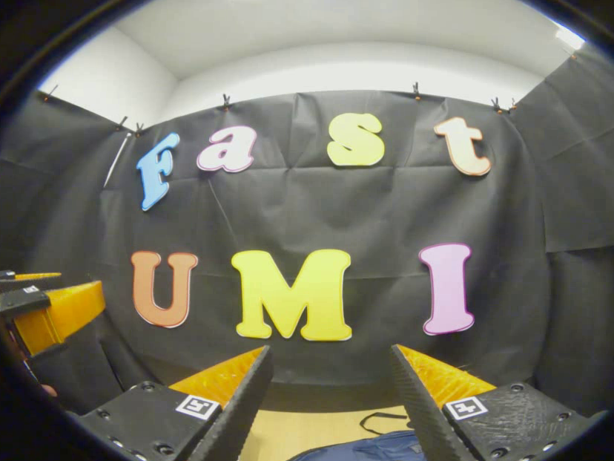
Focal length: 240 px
1. Is the distance from the camera to the point at (x=291, y=110) smaller than the distance from the camera to the point at (x=291, y=254)?
[A] Yes [B] No
B
2. Is the distance from the camera to the point at (x=246, y=232) smaller than the distance from the camera to the point at (x=189, y=93)?
[A] No [B] Yes
B
3. Is the distance from the camera to the point at (x=271, y=399) smaller than the distance from the camera to the point at (x=165, y=139)?
[A] No [B] Yes
B
4. Next, the distance between the point at (x=291, y=110) and the point at (x=246, y=232).
[A] 0.593 m [B] 0.340 m [C] 0.195 m
A
5. Give the 3D distance separating the point at (x=189, y=93) and the point at (x=291, y=254).
[A] 1.508 m [B] 1.064 m
A
